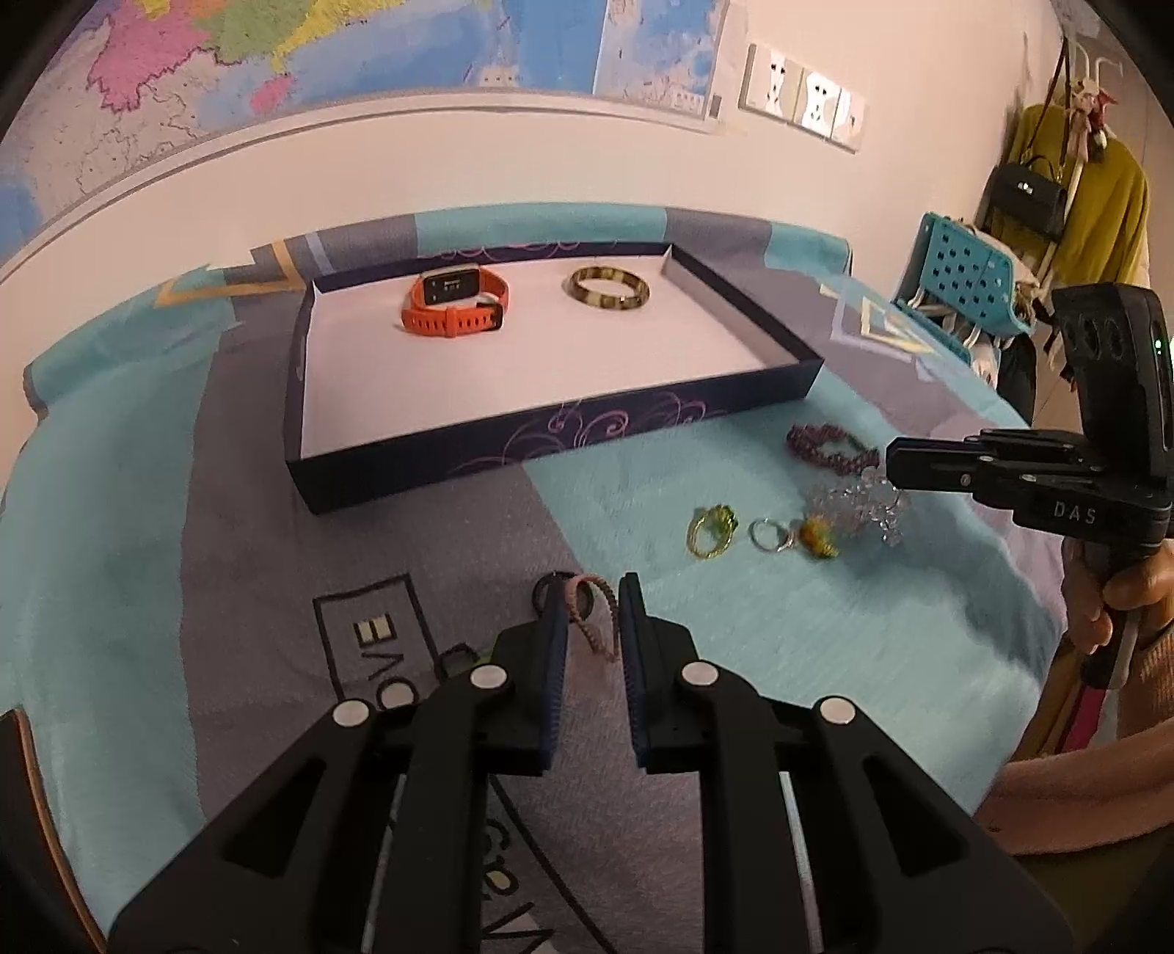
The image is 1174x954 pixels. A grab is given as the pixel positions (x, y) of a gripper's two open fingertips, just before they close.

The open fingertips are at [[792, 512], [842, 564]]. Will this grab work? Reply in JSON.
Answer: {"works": false, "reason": "slips"}

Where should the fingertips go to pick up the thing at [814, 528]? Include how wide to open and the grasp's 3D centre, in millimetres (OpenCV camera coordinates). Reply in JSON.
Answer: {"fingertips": [[815, 567], [819, 511]], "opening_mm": 36, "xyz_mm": [107, 30, 192]}

